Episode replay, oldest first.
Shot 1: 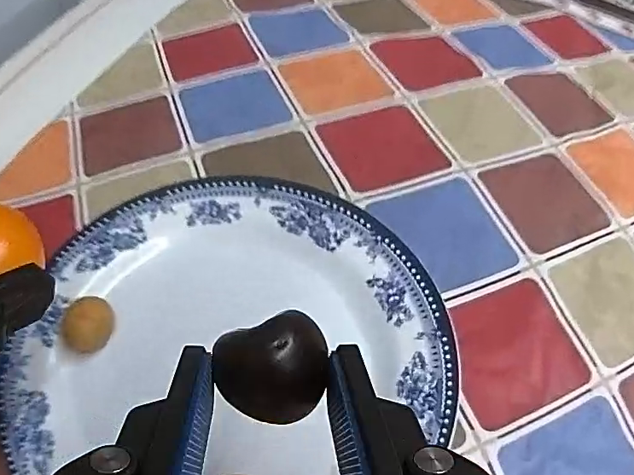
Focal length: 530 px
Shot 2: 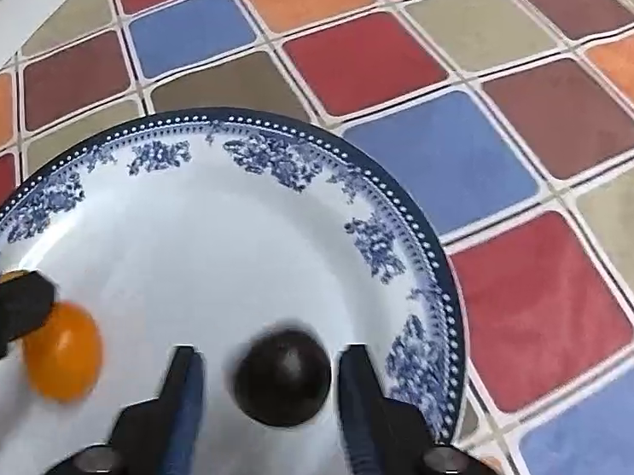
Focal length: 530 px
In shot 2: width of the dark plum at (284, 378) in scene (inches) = 0.9
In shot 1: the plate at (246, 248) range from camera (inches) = 10.9
